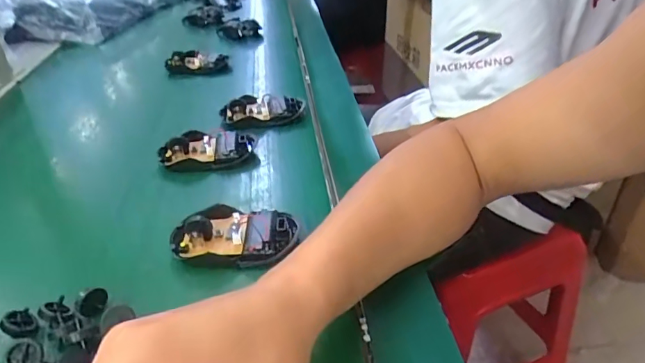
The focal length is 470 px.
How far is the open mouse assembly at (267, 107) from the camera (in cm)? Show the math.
Edge pixels: (220, 109), (303, 109)
True size ≈ 9.8 cm
Size in the image = 303 - 220 = 83 px
Distance from the camera = focal length * true size / size in the image = 470 * 9.8 / 83 = 55.5 cm
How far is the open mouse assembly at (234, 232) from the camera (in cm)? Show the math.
Edge pixels: (171, 233), (299, 237)
True size ≈ 9.7 cm
Size in the image = sqrt((299 - 171)^2 + (237 - 233)^2) = 128 px
Distance from the camera = focal length * true size / size in the image = 470 * 9.7 / 128 = 35.6 cm
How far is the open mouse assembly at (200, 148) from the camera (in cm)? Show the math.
Edge pixels: (157, 151), (254, 148)
True size ≈ 9.9 cm
Size in the image = sqrt((254 - 157)^2 + (151 - 148)^2) = 97 px
Distance from the camera = focal length * true size / size in the image = 470 * 9.9 / 97 = 48.0 cm
